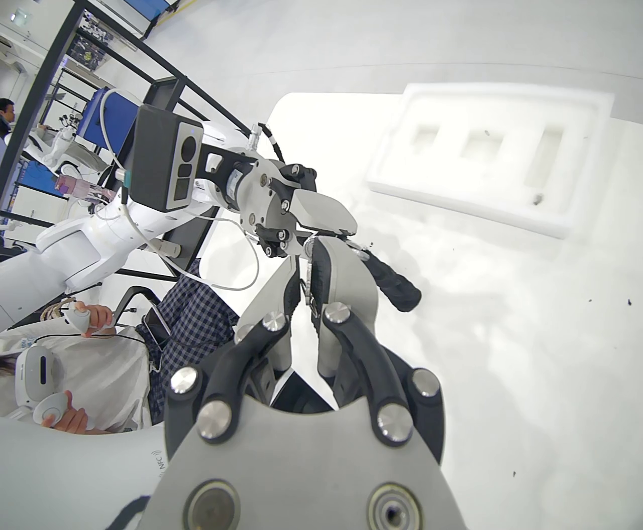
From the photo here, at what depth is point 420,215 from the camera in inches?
16.24

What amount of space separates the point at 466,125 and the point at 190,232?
112.1 cm

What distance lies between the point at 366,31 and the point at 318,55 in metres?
0.357

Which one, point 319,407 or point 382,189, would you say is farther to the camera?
point 319,407

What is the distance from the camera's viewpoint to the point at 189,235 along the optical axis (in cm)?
112.1

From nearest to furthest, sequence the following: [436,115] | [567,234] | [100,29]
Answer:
[567,234] < [436,115] < [100,29]

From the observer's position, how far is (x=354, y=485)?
47mm

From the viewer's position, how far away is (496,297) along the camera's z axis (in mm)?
328

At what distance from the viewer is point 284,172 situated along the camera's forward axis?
0.211 m

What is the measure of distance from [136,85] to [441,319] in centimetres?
467.6

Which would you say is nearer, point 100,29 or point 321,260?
point 321,260

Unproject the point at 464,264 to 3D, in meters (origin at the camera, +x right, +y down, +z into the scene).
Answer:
(0.232, 0.010, 0.359)

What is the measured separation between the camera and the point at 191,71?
112.66 inches

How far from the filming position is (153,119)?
6.04 inches

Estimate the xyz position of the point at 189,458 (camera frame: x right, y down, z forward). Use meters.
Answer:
(-0.027, 0.044, 0.050)

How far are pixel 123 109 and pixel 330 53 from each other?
4.564 feet

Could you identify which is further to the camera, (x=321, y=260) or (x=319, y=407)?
(x=319, y=407)

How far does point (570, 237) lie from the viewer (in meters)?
0.293

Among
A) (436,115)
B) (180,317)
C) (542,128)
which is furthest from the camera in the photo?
(180,317)

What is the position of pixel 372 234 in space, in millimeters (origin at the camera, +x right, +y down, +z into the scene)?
(112, -45, 452)

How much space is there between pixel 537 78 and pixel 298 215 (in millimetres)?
1319

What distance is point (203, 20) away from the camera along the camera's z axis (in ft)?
10.367

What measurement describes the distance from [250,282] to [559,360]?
571 millimetres
